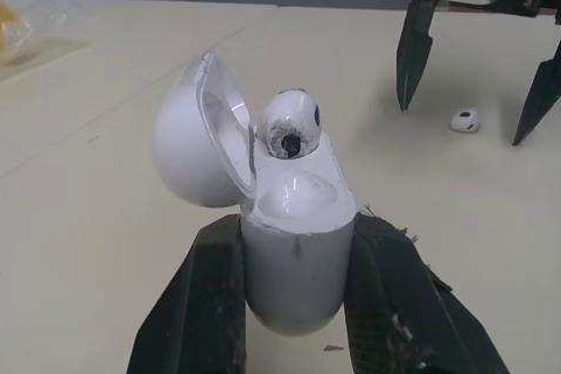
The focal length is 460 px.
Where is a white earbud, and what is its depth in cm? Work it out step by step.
Location: (289, 128)
Edges: (272, 101), (311, 151)
Apparent size = √((311 - 272)² + (151 - 101)²) = 63 px
Real size ≈ 1.2 cm
Depth = focal length × real size / apparent size = 460 × 1.2 / 63 = 8.8 cm
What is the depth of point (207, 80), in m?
0.09
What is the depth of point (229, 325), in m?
0.06
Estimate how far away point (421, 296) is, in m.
0.07
